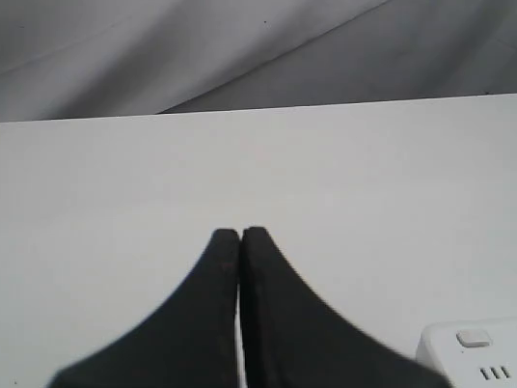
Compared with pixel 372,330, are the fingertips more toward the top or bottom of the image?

Top

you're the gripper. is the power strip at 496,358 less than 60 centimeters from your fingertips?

Yes

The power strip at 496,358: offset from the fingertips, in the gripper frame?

Right 15.0 centimeters; down 14.0 centimeters; forward 12.2 centimeters

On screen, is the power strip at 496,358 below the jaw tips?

Yes

